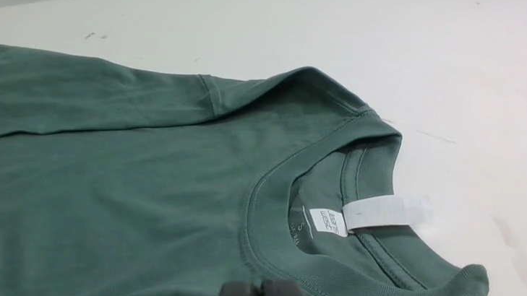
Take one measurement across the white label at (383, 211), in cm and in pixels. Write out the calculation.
Real size ≈ 4.9 cm
Edge pixels: (343, 216), (430, 206)
Apparent size = √((430 − 343)² + (216 − 206)²) = 88 px
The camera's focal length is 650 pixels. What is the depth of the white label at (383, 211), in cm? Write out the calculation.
Distance from the camera = focal length × real size / apparent size = 650 × 4.9 / 88 = 36.2 cm
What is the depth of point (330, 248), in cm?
33.2
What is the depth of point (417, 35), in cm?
55.1
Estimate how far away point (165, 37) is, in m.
0.606
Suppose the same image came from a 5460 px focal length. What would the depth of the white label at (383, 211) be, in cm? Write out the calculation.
Distance from the camera = focal length × real size / apparent size = 5460 × 4.9 / 88 = 304.0 cm
